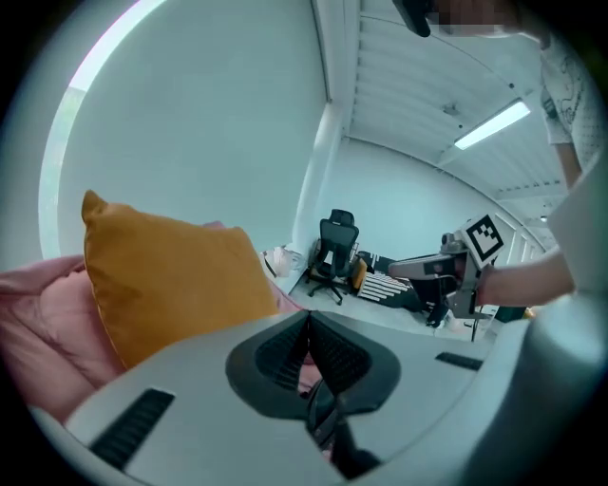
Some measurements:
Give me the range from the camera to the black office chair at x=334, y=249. I'd estimate 173 cm.
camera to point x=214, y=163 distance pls Close to 46 cm.
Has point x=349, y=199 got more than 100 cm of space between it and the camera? Yes
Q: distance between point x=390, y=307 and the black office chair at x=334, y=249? I'd say 134 cm.
